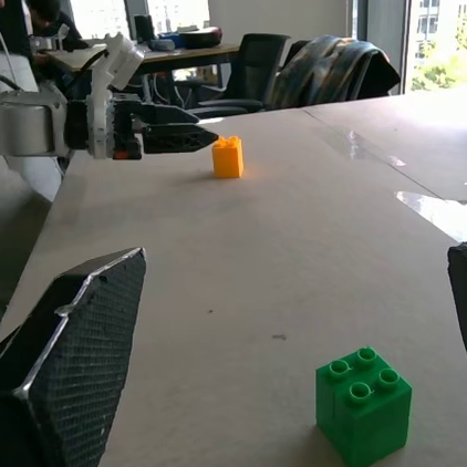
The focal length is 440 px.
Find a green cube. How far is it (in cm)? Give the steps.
Position in the image: (362, 394)
Edges: (338, 360), (390, 452)
Span in the image = √((390 − 338)² + (452 − 360)²) = 106 px
Actual span ≈ 4.7 cm
Depth = focal length × actual span ÷ span in the image = 440 × 4.7 ÷ 106 = 19.5 cm
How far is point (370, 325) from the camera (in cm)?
27.2
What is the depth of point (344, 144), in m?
0.595
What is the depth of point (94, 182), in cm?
54.3
